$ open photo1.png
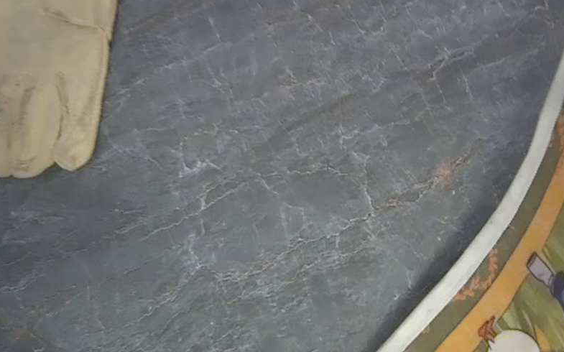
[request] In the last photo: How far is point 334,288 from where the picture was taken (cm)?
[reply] ~38.4 centimeters
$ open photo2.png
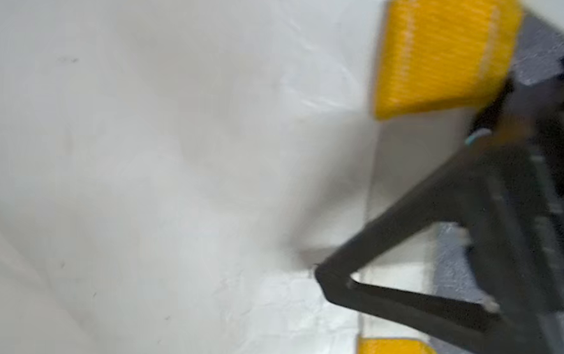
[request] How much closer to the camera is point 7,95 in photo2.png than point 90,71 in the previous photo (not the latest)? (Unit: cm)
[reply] 28.9 centimeters
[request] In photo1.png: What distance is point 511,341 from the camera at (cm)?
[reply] ~33.0 centimeters
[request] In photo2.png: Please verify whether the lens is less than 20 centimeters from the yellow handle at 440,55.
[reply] yep
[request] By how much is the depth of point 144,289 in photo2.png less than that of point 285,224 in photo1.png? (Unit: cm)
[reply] 22.6 centimeters
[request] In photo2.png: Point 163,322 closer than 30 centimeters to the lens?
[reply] yep
